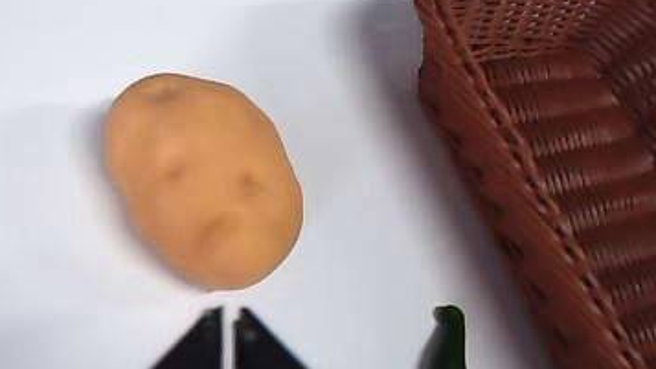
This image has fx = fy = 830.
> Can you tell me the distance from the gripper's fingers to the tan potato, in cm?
17.7
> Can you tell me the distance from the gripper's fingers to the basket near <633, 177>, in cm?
38.0
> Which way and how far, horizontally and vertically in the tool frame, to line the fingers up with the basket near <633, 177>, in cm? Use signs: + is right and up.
[21.5, -8.9]
